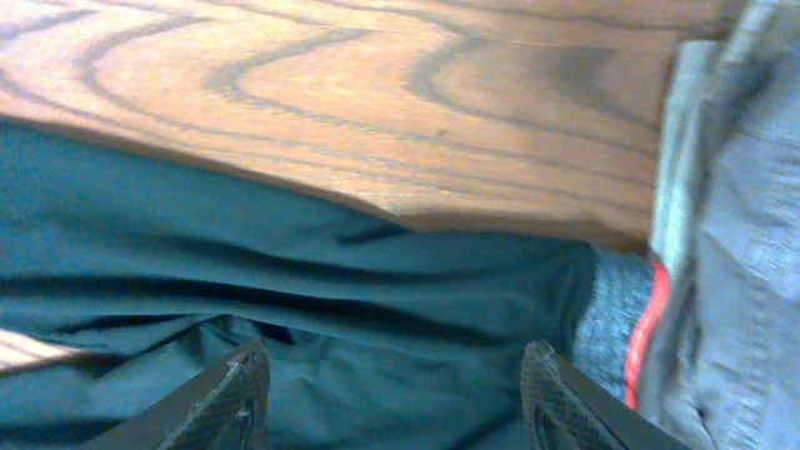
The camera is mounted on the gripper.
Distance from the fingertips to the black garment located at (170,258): 24 centimetres.
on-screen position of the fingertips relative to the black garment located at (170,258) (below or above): Below.
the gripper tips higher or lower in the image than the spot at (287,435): Higher.
